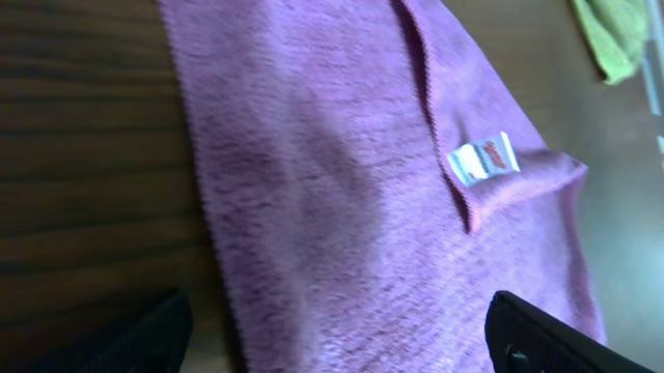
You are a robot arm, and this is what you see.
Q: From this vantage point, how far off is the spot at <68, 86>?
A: 89 mm
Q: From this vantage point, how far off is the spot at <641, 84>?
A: 597 mm
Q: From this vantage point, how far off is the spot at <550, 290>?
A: 252 mm
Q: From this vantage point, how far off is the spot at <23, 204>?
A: 81 mm
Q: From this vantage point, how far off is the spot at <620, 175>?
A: 429 mm
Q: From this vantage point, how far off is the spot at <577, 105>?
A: 353 mm
